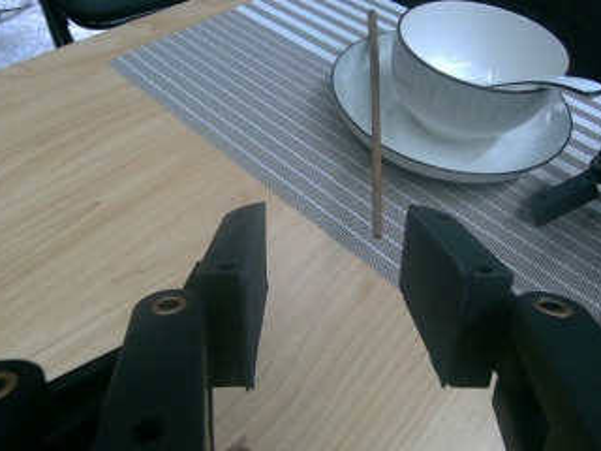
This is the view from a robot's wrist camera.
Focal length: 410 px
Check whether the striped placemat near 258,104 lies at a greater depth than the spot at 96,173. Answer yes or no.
Yes
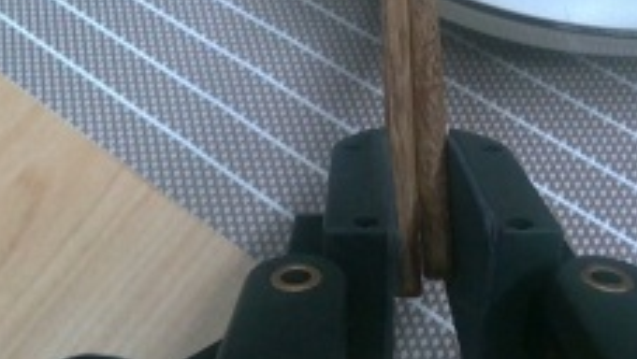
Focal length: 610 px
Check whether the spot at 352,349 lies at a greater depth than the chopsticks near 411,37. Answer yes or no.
No
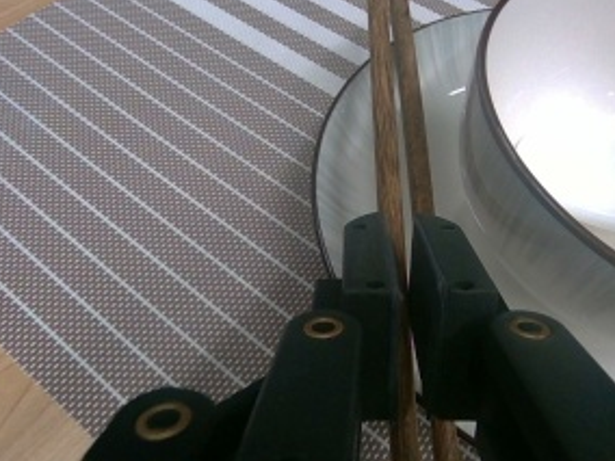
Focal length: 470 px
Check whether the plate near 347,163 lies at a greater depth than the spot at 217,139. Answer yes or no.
No
